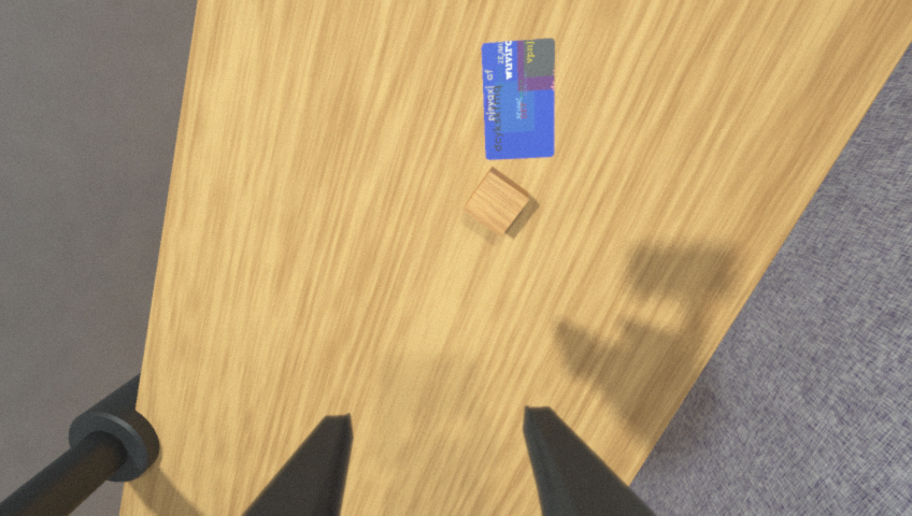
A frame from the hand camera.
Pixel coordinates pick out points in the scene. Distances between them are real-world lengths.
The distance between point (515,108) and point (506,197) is 2.9 inches.
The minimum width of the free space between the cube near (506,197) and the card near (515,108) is 0.2 inches.
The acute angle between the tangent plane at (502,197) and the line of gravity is 90°.
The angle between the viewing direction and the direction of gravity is 19°.
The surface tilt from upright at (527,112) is 90°.
